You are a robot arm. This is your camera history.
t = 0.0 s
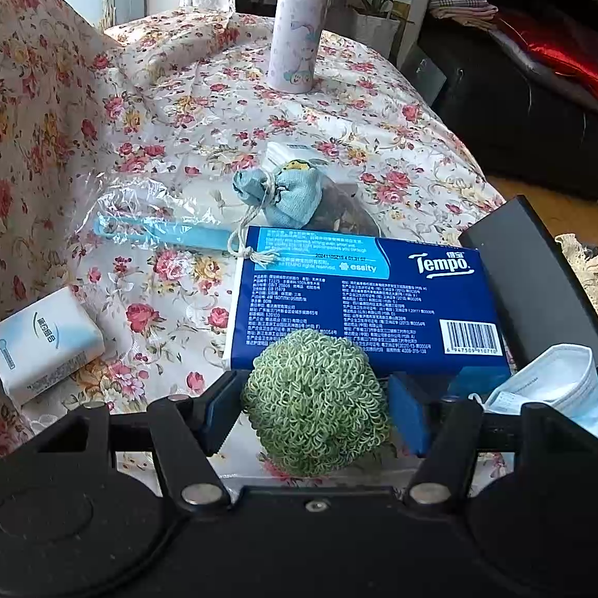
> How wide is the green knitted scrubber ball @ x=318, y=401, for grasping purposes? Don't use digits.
Forty-seven millimetres
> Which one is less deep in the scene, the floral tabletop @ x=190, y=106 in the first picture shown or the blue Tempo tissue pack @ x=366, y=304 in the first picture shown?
The blue Tempo tissue pack
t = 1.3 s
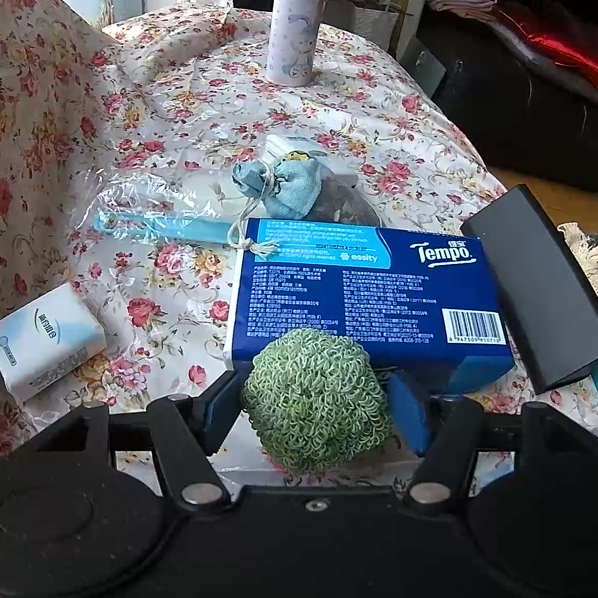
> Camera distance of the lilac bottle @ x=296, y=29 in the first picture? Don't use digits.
Three hundred eighty-seven millimetres
